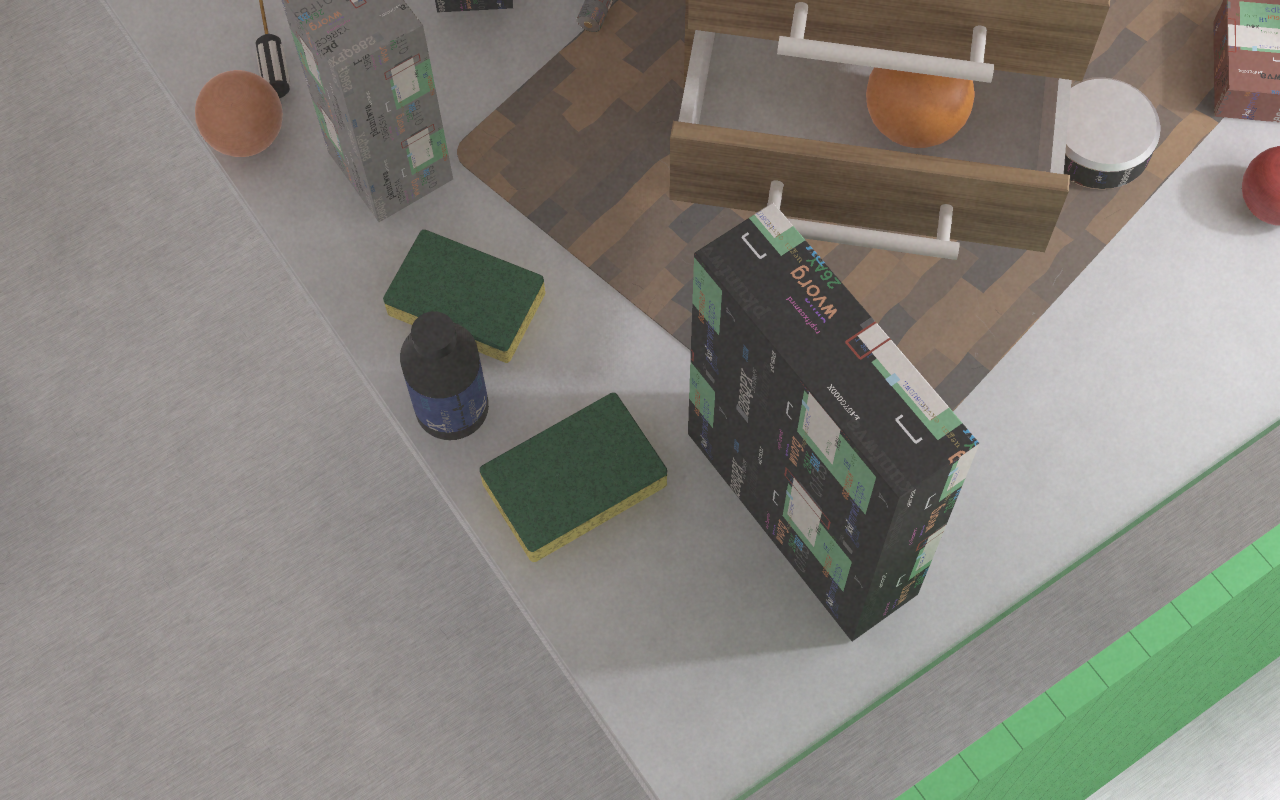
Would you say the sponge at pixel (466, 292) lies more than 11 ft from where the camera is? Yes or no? no
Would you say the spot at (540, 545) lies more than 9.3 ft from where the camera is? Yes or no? no
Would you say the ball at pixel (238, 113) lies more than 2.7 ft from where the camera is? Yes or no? yes
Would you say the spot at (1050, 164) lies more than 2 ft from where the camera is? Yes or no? yes
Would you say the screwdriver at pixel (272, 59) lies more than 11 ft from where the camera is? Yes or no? no
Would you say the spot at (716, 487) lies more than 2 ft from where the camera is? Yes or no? yes
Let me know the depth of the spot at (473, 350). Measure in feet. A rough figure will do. 4 ft
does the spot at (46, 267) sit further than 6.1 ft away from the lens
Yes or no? yes
